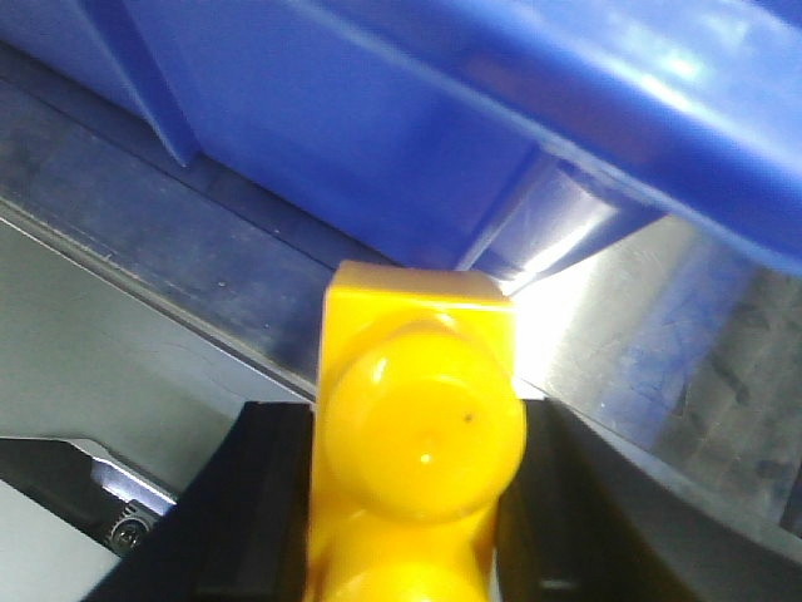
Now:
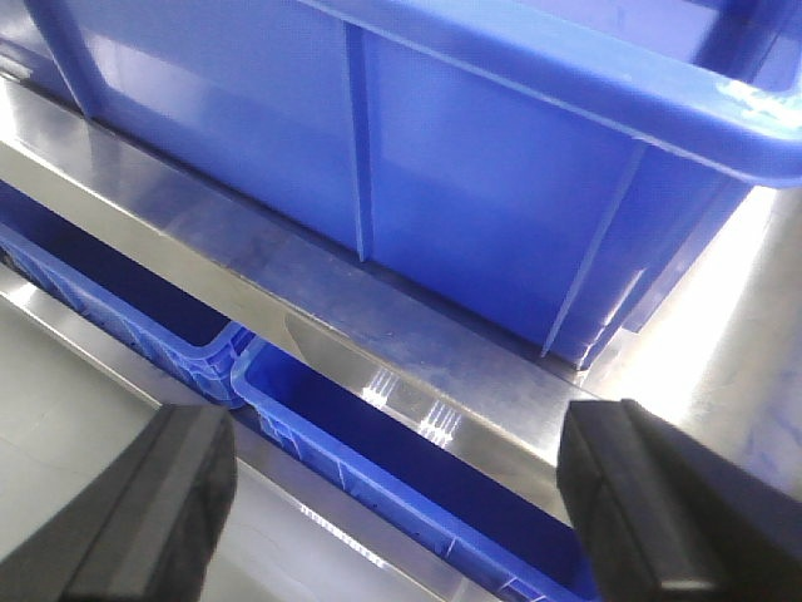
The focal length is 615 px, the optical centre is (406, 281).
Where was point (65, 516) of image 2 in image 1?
on the gripper
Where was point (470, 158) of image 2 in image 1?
[281, 66]
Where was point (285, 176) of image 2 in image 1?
[36, 38]
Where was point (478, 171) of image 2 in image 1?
[298, 87]
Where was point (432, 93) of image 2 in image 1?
out of view
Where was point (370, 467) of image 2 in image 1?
hidden
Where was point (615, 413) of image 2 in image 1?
on the gripper
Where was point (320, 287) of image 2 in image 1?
[117, 214]
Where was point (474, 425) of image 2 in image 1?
hidden
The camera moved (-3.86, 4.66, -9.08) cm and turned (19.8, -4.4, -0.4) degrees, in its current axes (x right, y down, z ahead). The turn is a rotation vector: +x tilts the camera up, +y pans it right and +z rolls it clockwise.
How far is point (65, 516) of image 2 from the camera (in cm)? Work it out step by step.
In image 1: it moves with the camera, so can't triangulate
Estimated depth ≈ 7.7 cm
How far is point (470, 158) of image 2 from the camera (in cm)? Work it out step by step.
In image 1: (281, 66)
Lens distortion: small
Without the rotation = (281, 66) rotated by (-19.8, 4.4, 0.4) degrees = (336, 287)
Parallax in x = 336 − 470 = -134 px
Pixels from centre = 336 − 406 = -70 px
Depth = (focal length × move right − pixels from centre × move ahead) ÷ parallax = (615 × (-3.86) − (-70) × (-9.08)) ÷ (-134) = (-2373.9 − 635.6) ÷ (-134) = -3009.5 ÷ (-134) = 22.5 cm
